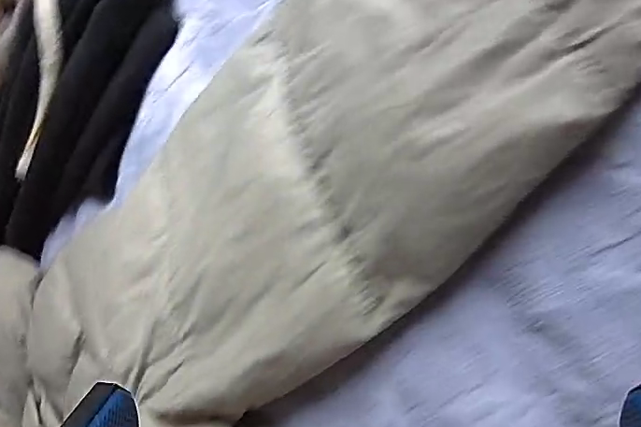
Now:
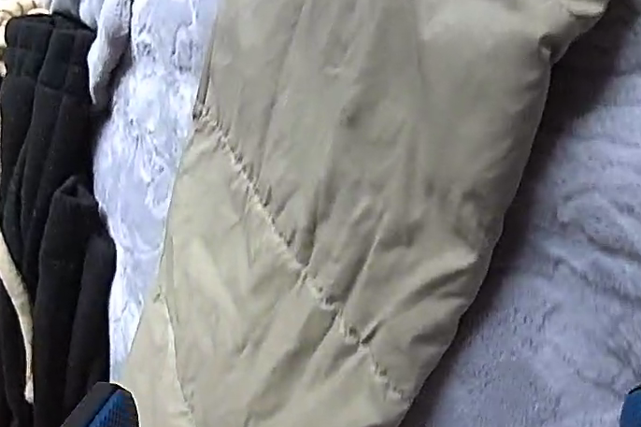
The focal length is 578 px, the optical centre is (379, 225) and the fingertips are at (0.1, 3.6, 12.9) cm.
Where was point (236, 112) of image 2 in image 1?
out of view
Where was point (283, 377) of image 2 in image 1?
[476, 71]
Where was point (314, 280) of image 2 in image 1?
out of view
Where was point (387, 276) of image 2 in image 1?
out of view
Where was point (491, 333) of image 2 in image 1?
out of view
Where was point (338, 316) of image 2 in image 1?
[552, 24]
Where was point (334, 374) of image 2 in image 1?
[540, 70]
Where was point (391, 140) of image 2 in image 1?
out of view
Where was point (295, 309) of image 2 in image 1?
[502, 15]
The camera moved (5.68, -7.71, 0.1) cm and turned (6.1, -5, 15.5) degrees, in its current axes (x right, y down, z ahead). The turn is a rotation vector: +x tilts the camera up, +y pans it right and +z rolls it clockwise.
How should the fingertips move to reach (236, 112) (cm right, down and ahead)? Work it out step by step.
Match in image 1: out of view, so can't triangulate
Estimated depth ≈ 19.0 cm
Right of the camera ≈ -4.9 cm
Down from the camera ≈ -3.8 cm
From the fingertips = (right, down, depth) - fingertips = (-4.9, -3.8, 19.0) - (0.1, 3.6, 12.9) = (-5.0, -7.4, 6.1) cm
If I closed now, would that point be between the fingertips? no
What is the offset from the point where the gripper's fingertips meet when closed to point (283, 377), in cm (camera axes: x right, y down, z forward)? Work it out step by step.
Match in image 1: (476, 71)
Lens distortion: small
With the camera's turn undone = (476, 71) rotated by (-6.1, 5, -15.5) degrees = (489, 106)
Parallax in y = 106 - 377 = -271 px
Pixels from centre = 106 - 225 = -119 px
Depth = (focal length × move down - pixels from centre × move ahead) / parallax = (578 × (-7.71) - (-119) × 0.1) / (-271) = (-4456.38 - (-11.9)) / (-271) = -4444.48 / (-271) = 16.4 cm
Right of the camera ≈ -2.8 cm
Down from the camera ≈ 4.5 cm
From the fingertips = (right, down, depth) - fingertips = (-2.8, 4.5, 16.4) - (0.1, 3.6, 12.9) = (-2.9, 0.9, 3.5) cm
If I closed now, would that point be between the fingertips? no
